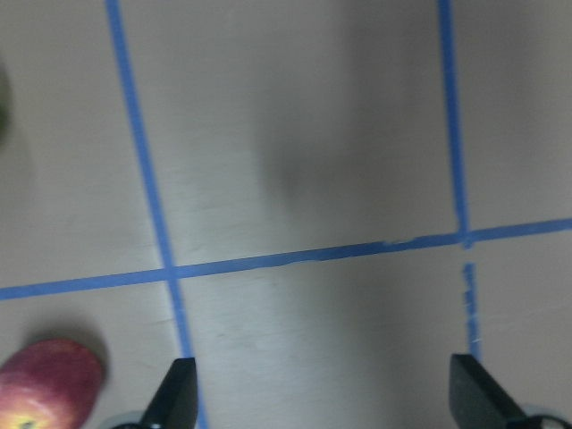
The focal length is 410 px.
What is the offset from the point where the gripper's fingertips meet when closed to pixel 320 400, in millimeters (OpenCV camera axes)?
(15, 100, 194)

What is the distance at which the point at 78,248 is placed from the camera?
0.326m

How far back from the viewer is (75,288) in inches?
13.06

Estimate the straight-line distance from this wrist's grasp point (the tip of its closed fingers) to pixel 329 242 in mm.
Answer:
174

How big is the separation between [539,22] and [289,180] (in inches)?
8.58

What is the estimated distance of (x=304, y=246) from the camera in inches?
12.98

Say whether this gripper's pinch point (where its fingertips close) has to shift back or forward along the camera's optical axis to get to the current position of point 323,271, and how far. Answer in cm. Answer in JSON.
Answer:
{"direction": "forward", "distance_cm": 17.3}

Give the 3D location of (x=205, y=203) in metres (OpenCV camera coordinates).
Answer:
(-0.065, -0.010, 0.322)

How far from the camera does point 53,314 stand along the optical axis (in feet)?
1.100

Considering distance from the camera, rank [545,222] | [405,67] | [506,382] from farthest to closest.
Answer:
[506,382], [545,222], [405,67]

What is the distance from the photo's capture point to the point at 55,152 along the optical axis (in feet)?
1.025

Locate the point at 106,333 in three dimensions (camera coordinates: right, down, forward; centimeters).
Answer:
(-14.9, 9.6, 33.9)

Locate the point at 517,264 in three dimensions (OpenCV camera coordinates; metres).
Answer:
(0.186, 0.039, 0.336)

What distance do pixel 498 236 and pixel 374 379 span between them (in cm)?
15.6

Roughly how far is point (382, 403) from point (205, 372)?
0.154 m

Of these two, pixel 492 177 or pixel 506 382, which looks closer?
pixel 492 177

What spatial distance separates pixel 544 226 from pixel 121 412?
1.254 ft

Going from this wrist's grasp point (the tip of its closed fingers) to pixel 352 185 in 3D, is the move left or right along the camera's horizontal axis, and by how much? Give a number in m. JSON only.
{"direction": "right", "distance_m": 0.037}

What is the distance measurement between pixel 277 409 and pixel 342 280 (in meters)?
0.127

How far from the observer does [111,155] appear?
0.314m

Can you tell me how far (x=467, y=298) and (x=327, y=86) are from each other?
205 mm

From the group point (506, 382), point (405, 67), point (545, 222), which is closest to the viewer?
point (405, 67)

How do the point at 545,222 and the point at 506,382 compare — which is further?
the point at 506,382

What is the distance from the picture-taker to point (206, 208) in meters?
0.322

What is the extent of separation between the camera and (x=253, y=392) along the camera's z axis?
352 mm

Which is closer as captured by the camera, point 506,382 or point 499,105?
point 499,105

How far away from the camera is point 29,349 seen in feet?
1.033
